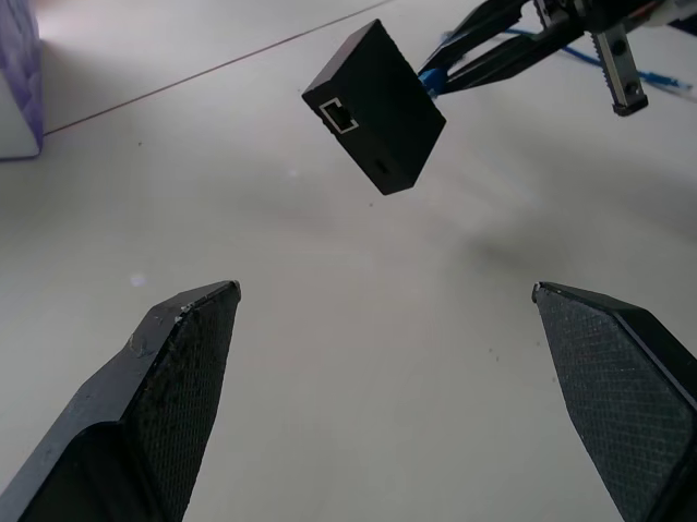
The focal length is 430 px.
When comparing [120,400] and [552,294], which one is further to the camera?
[552,294]

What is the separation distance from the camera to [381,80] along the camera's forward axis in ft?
0.521

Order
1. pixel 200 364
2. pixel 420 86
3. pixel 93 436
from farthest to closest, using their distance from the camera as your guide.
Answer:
pixel 420 86 → pixel 200 364 → pixel 93 436

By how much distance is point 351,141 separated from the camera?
0.519 ft

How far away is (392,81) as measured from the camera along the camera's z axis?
162 millimetres

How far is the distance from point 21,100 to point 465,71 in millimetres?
199

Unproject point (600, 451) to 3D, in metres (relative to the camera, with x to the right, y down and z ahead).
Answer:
(0.045, 0.034, 0.076)

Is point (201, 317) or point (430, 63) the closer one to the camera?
point (201, 317)

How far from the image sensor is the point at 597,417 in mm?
76

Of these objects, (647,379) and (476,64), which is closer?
(647,379)

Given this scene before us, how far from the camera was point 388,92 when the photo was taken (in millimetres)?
161

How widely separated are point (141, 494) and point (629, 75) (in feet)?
0.724

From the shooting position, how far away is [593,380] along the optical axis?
7.7 centimetres

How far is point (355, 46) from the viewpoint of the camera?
0.501 ft

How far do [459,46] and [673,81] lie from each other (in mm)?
270

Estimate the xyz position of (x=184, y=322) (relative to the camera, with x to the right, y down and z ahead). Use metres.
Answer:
(-0.027, 0.010, 0.070)

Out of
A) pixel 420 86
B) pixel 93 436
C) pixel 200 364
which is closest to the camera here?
pixel 93 436

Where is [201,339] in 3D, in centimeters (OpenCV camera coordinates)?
(-2.6, 1.4, 7.6)

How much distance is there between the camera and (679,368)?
61 mm

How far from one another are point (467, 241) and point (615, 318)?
0.135 metres

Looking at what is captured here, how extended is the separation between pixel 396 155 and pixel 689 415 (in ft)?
0.409

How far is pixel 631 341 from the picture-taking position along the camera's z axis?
0.219ft
